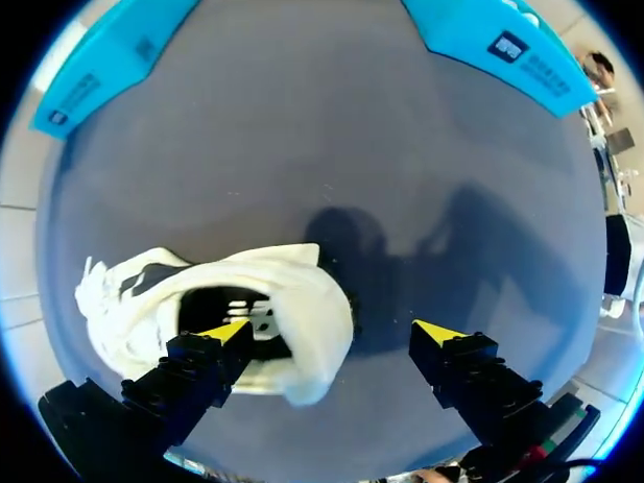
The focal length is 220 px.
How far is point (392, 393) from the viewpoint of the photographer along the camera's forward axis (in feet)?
0.601

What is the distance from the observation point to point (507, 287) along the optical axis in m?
0.186

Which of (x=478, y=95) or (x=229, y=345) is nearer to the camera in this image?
(x=229, y=345)

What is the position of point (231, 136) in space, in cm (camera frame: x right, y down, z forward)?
(-8.8, -10.1, 18.1)

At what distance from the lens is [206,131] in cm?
18.1

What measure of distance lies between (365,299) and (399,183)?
10.8cm

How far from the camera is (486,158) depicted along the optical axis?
18.6 cm

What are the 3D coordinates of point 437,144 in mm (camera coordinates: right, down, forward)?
(116, -99, 184)

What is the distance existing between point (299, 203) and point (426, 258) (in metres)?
0.123

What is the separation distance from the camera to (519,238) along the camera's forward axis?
186 millimetres

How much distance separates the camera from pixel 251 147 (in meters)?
0.182

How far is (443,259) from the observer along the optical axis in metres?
0.184

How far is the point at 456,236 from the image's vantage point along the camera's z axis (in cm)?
18.5

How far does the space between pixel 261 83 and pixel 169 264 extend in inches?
7.97

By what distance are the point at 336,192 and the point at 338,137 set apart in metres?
0.053

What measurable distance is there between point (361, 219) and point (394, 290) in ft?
0.226

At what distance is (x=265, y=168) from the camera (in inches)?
7.16

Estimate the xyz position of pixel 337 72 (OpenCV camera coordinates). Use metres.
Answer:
(0.014, -0.180, 0.183)

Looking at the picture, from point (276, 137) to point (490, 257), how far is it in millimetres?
249
